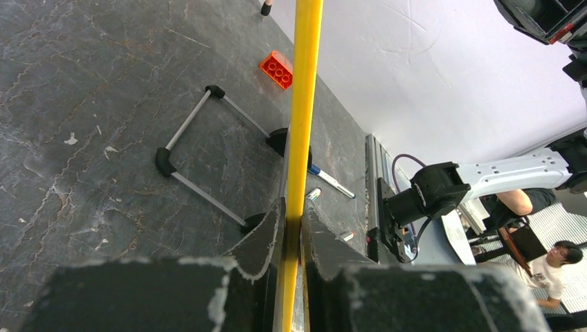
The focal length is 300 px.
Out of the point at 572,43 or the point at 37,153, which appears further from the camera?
the point at 572,43

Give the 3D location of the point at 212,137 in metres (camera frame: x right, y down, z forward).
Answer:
(-0.092, -0.032, 0.323)

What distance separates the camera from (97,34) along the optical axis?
26.9 centimetres

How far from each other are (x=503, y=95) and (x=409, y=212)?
0.437m

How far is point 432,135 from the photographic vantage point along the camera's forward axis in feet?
2.737

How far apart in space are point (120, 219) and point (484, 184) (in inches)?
21.80

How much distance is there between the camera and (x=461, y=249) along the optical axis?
2.980 feet

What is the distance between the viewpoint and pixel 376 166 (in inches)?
28.39

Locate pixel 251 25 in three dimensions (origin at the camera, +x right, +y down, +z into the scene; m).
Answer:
(-0.090, -0.271, 0.571)

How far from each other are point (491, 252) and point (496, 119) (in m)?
3.051

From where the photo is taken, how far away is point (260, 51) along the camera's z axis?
540 mm

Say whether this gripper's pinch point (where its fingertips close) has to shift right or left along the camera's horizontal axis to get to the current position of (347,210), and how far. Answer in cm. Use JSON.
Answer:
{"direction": "right", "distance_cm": 8.0}

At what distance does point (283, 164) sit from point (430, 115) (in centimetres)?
56.4

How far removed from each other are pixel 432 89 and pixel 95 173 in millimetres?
766

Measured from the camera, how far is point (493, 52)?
0.694 metres

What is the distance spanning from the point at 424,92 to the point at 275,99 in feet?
1.529

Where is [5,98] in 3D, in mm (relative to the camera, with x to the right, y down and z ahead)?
(-185, -44, 188)

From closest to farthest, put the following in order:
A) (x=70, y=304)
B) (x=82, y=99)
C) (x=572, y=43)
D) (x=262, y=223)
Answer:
(x=70, y=304)
(x=262, y=223)
(x=82, y=99)
(x=572, y=43)

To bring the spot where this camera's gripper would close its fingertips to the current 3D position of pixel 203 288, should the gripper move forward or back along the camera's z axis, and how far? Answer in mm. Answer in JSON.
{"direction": "back", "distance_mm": 117}

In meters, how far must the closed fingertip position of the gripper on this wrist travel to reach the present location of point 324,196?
0.301

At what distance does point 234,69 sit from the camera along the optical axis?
43.3 centimetres

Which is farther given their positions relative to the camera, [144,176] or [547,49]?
[547,49]

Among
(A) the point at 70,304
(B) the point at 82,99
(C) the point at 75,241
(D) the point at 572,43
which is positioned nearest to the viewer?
(A) the point at 70,304

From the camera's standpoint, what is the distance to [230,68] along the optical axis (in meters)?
0.425

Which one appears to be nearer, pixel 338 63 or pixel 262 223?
pixel 262 223

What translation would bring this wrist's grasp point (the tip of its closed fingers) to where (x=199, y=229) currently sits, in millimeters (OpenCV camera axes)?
(-81, 34, 101)

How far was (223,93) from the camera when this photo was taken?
367 mm
